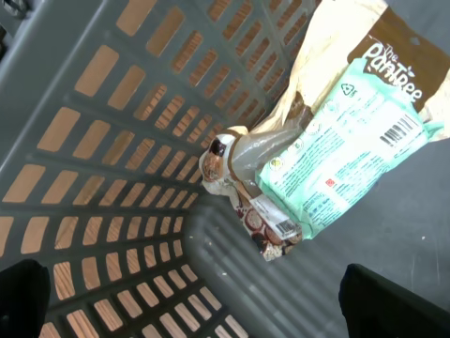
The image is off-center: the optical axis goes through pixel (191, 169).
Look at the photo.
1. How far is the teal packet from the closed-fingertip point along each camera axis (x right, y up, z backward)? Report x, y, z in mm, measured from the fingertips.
[132, 62, -128]
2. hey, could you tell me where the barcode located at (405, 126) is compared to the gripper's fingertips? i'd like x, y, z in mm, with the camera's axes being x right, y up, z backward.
[154, 65, -120]
